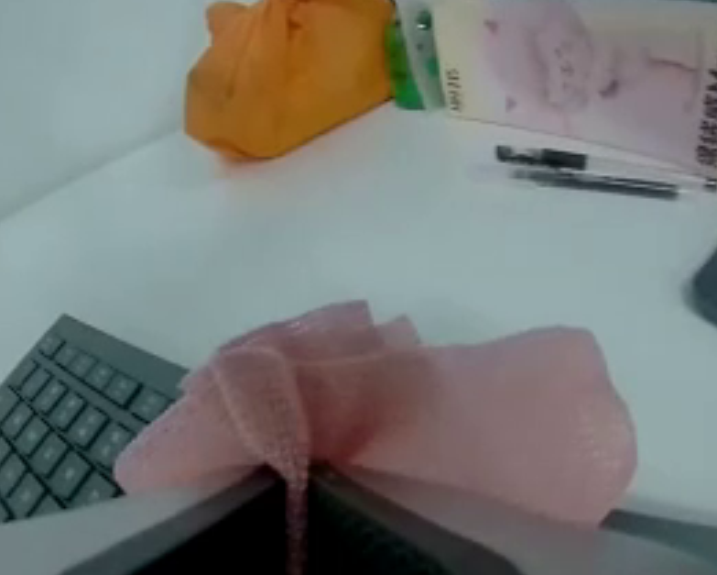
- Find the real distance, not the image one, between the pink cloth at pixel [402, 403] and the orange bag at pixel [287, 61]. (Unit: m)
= 0.363
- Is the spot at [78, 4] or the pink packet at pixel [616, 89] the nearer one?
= pink packet at pixel [616, 89]
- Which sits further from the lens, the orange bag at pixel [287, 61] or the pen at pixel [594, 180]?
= orange bag
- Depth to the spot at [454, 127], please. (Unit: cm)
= 35.8
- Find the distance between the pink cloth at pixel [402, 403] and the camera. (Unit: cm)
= 11.8
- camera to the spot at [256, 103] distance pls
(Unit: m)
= 0.359
